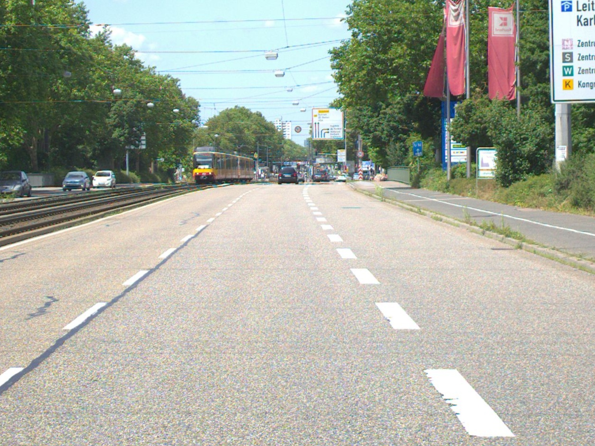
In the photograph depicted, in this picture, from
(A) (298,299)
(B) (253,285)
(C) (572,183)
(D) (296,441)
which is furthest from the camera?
(C) (572,183)

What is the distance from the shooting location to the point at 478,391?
10601 millimetres

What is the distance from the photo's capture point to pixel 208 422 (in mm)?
9375

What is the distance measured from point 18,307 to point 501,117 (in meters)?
52.3

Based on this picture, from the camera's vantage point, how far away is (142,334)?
46.4 ft

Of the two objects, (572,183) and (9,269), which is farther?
(572,183)

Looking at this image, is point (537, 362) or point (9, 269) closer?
point (537, 362)

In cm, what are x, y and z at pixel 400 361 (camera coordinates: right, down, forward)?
(78, 104, 1226)

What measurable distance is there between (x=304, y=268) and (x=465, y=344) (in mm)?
9242

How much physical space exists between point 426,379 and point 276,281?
898cm

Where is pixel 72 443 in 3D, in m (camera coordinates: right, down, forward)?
(-1.19, 1.16, 8.62)

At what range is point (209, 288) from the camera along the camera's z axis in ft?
62.2

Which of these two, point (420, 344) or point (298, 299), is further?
point (298, 299)

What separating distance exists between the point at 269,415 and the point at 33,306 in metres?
7.63

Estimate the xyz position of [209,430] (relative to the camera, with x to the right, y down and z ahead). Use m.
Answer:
(-0.49, 1.15, 9.01)

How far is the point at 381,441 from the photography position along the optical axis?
879 cm

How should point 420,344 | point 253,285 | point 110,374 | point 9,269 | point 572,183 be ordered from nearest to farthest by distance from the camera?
point 110,374, point 420,344, point 253,285, point 9,269, point 572,183

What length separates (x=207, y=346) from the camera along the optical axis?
13.2 metres

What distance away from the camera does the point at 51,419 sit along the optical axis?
30.8 feet

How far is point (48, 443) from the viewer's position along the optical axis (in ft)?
28.4

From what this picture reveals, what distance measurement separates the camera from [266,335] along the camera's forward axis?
1401 cm

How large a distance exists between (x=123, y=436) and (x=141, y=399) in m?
1.47

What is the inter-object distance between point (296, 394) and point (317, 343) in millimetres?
2839
